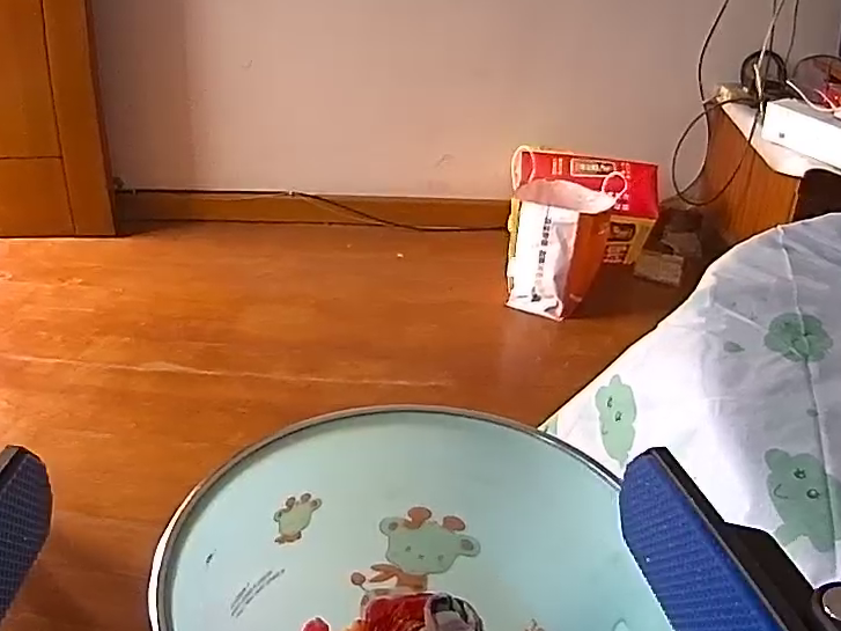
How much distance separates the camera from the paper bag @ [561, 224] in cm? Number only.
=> 142
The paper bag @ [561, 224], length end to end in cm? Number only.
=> 30
